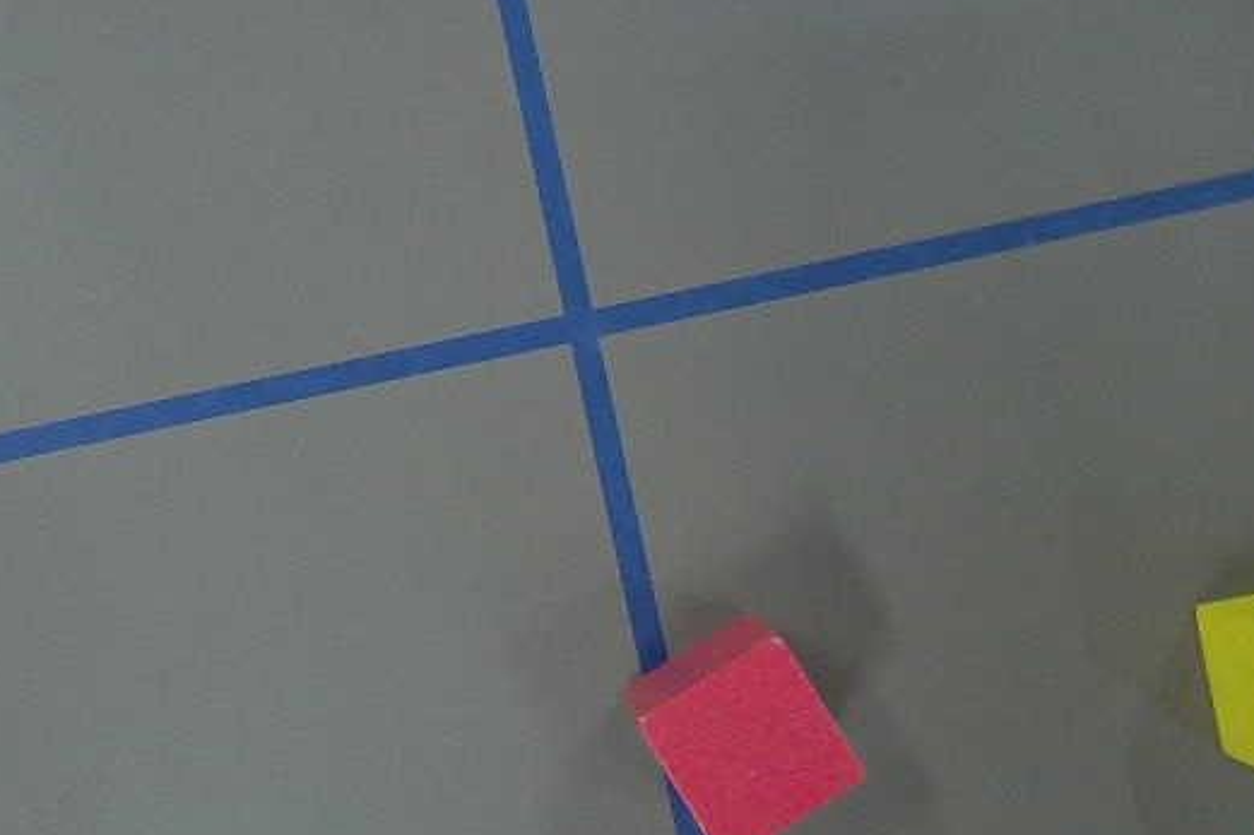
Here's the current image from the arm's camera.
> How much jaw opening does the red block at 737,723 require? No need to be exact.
5 cm
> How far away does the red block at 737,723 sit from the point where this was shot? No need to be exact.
34 cm
